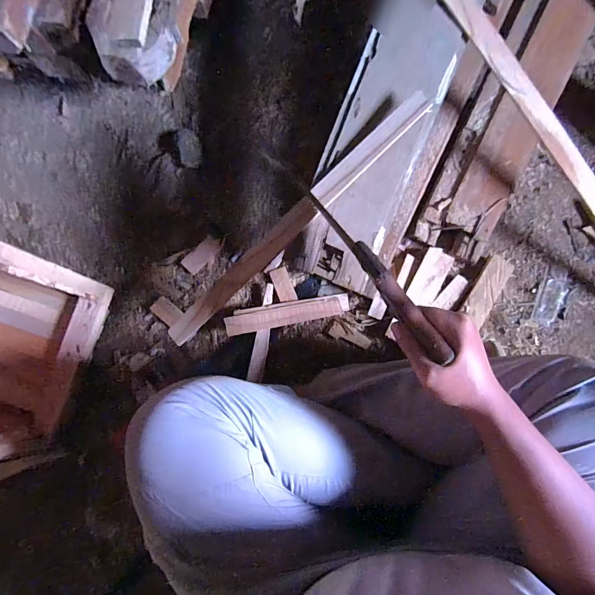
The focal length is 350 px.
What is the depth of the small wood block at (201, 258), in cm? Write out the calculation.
Edges: (185, 270), (219, 240)
Real span ≈ 8.8 cm
Span in pixels = √((219 - 185)² + (270 - 240)²) = 45 px
Depth = focal length · real span / span in pixels = 350 · 8.8 / 45 = 68.4 cm
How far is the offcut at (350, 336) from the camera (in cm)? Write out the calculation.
Edges: (330, 326), (372, 344)
Real span ≈ 8.6 cm
Span in pixels = √((372 - 330)² + (344 - 326)²) = 46 px
Depth = focal length · real span / span in pixels = 350 · 8.6 / 46 = 65.4 cm
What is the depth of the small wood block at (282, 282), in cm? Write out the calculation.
Edges: (277, 268), (289, 302)
Real span ≈ 7.0 cm
Span in pixels = √((289 - 277)² + (302 - 268)²) = 36 px
Depth = focal length · real span / span in pixels = 350 · 7.0 / 36 = 68.1 cm
